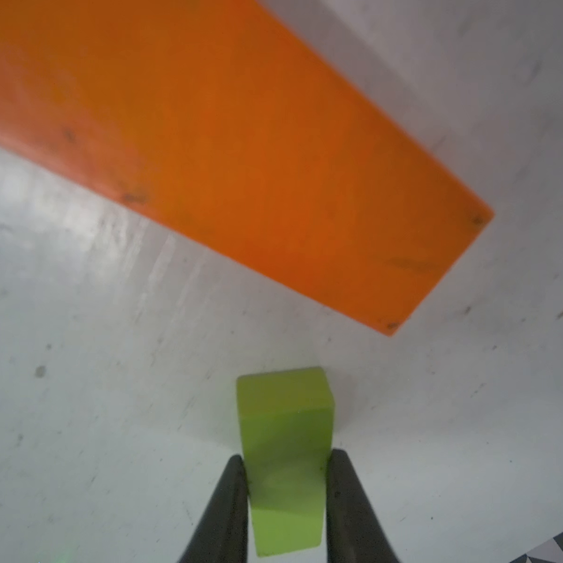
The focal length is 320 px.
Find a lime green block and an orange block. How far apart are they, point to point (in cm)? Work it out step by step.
Lime green block: at (284, 401), depth ≈ 7.8 cm
Orange block: at (346, 219), depth ≈ 5.5 cm
Gap in the image plane ≈ 3.8 cm
Depth gap = 7.8 - 5.5 = 2.3 cm
Distance = sqrt(gap in the image plane^2 + depth gap^2) = sqrt(3.8^2 + 2.3^2) = 4.4 cm
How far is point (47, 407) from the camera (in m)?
0.078
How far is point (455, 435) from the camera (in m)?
0.113
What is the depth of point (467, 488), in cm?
13.8
